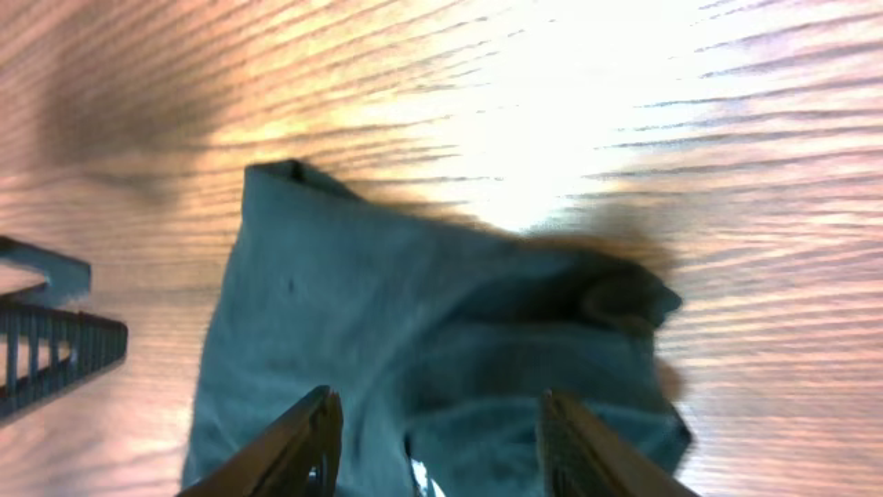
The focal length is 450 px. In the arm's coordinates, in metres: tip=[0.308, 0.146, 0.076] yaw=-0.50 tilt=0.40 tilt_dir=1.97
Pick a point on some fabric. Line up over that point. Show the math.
Fabric: pixel (421, 312)
Where the gripper would land: (500, 310)
Error right in the picture ≈ -0.028 m
Error up in the picture ≈ -0.003 m
Picture right, in the arm's axes = (cos(yaw), sin(yaw)) = (cos(-0.50), sin(-0.50)) = (0.878, -0.479)
Picture up, in the arm's axes = (-sin(yaw), cos(yaw)) = (0.479, 0.878)
Move = error right × picture right + error up × picture up = -0.028 × (0.878, -0.479) + (-0.003) × (0.479, 0.878) = (-0.026, 0.011) m
Goal = tip + move = (0.308, 0.146) + (-0.026, 0.011) = (0.282, 0.157) m
Distance to move = √((-0.026)² + 0.011²) = 0.028 m
Lined up to begin with (within 0.02 m)? 0.028 ≥ 0.02, so no
